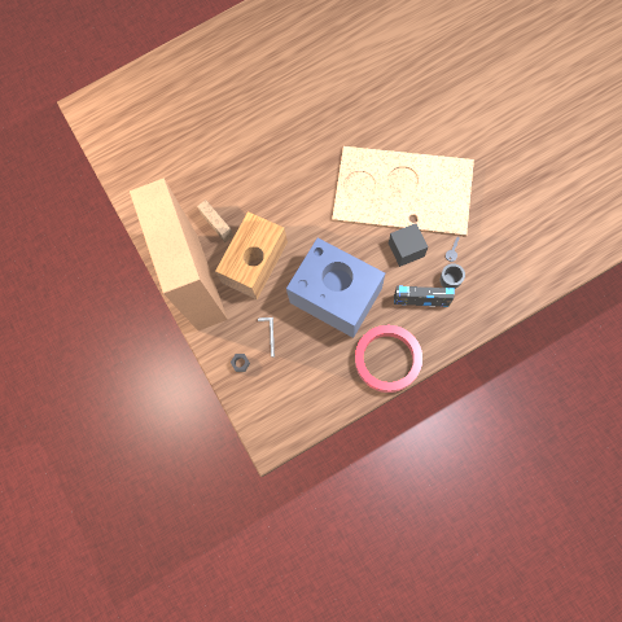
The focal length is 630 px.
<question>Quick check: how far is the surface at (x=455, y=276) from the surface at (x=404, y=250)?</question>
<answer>97 mm</answer>
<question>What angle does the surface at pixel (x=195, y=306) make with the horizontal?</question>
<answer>90 deg</answer>
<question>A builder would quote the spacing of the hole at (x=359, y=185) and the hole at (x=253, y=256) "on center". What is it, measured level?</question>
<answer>219 mm</answer>
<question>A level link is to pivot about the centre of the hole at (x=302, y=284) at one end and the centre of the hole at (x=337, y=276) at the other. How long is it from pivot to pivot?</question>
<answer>53 mm</answer>
